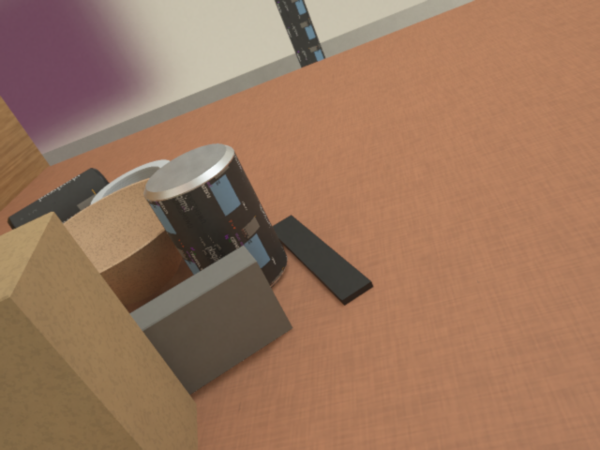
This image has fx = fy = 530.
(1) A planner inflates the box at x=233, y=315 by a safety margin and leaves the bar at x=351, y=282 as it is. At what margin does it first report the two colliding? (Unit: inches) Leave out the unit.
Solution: 1.5
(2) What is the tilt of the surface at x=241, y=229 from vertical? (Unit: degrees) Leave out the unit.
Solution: 0
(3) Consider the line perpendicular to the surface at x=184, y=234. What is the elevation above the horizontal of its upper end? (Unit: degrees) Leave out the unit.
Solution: 0
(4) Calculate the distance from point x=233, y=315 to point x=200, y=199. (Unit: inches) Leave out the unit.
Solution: 3.3
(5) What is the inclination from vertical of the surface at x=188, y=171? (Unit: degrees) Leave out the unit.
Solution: 90
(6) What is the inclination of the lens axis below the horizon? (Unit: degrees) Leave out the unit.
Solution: 28
